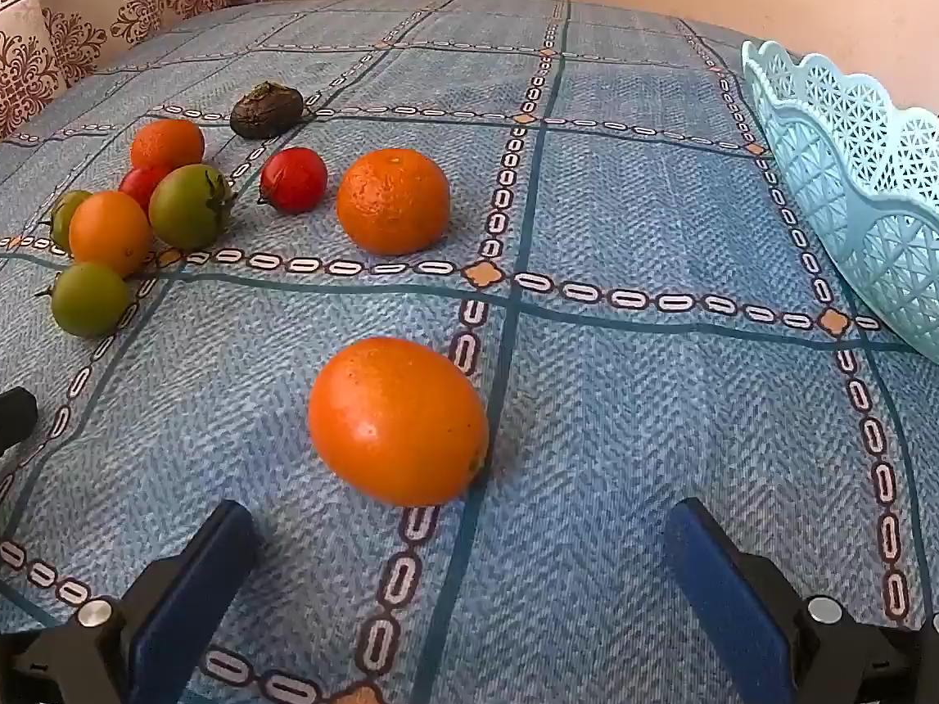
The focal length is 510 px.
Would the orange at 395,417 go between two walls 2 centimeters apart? No.
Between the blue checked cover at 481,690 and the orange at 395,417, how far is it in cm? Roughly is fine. 6
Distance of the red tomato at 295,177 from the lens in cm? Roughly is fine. 18
